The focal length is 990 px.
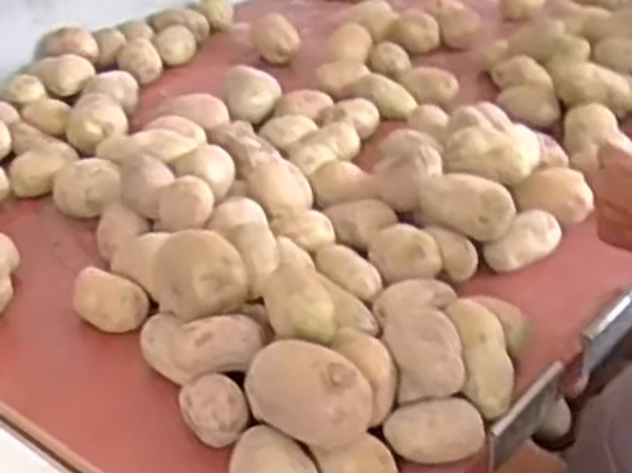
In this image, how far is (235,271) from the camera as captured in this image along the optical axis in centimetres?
73.9

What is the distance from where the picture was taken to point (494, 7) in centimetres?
144.8

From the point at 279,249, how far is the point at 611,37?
61.1cm

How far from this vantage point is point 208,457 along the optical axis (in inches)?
26.83

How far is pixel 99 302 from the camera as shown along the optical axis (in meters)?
0.788

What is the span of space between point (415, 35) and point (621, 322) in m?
0.582

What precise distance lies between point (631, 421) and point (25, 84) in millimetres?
751

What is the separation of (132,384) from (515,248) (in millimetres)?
357

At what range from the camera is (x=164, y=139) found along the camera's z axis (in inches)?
37.63

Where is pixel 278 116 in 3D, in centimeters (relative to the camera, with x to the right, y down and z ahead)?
(-4.2, -13.1, 109.6)

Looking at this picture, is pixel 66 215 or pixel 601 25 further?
pixel 601 25

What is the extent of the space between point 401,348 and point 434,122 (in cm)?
40.7

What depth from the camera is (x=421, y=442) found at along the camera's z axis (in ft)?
2.208

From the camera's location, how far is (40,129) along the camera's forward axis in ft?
3.475

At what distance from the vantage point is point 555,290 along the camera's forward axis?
858 mm

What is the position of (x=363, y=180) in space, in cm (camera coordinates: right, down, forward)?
(4.4, -5.1, 92.7)

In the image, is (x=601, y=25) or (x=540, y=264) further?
(x=601, y=25)

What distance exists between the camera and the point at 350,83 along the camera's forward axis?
114.7 centimetres

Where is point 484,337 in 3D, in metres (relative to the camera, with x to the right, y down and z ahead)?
(0.121, 0.073, 0.720)

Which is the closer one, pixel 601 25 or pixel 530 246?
pixel 530 246

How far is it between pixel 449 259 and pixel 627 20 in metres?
0.529
